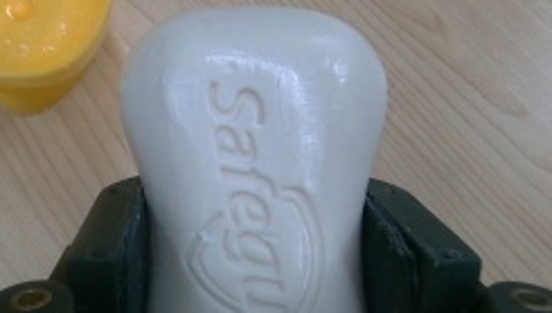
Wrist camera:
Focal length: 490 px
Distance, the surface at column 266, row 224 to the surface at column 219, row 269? Approximately 0.9 cm.
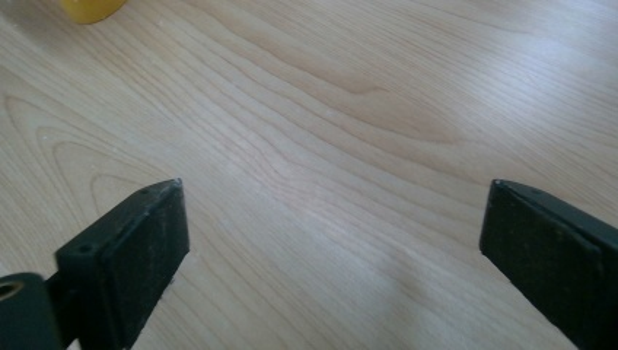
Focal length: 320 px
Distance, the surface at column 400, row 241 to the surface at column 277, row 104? Approximately 9.0 cm.
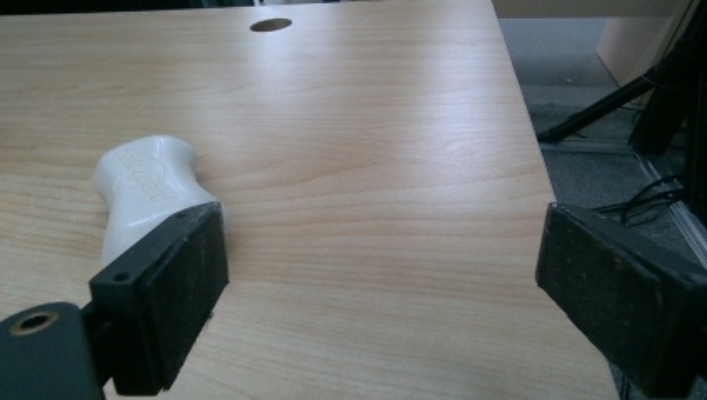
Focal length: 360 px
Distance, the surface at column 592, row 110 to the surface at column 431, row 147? Approximately 126.6 cm.
